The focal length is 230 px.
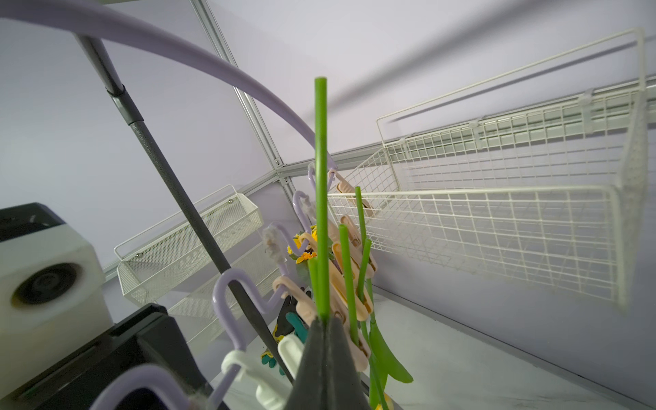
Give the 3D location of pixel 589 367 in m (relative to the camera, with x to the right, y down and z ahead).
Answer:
(0.397, 0.235, 0.344)

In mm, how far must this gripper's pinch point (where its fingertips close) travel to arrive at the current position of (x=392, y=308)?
577

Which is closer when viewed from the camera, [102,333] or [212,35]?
[102,333]

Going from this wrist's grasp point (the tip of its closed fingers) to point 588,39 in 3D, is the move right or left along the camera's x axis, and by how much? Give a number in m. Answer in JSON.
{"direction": "right", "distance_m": 0.232}

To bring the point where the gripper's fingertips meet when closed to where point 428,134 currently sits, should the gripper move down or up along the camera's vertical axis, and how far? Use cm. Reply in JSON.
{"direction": "up", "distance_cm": 13.7}

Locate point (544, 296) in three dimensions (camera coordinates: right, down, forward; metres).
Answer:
(0.332, 0.136, 0.345)

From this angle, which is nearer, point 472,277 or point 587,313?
point 587,313

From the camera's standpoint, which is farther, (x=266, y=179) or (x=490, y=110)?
(x=266, y=179)

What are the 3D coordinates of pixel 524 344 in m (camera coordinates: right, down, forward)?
(0.357, 0.241, 0.410)

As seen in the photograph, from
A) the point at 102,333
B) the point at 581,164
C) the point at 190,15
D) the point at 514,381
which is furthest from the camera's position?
the point at 190,15

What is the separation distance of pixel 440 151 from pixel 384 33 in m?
0.176

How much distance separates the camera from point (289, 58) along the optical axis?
0.507 metres

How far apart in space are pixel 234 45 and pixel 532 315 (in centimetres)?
88.6

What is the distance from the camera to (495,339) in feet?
1.480

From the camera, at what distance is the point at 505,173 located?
0.980 feet

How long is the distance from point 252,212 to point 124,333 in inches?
18.64

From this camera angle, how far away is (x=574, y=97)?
8.42 inches

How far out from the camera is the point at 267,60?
1.883 feet

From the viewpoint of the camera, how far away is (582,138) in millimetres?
230

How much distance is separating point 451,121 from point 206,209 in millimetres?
659

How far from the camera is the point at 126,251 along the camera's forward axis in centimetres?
58.8

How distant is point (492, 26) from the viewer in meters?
0.242

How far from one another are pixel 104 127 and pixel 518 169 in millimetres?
840

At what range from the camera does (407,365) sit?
1.535ft

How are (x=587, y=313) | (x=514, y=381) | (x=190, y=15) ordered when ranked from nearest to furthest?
(x=587, y=313) → (x=514, y=381) → (x=190, y=15)

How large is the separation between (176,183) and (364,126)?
323 mm

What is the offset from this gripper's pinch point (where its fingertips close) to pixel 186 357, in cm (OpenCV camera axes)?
(-8.2, 3.6, 4.0)
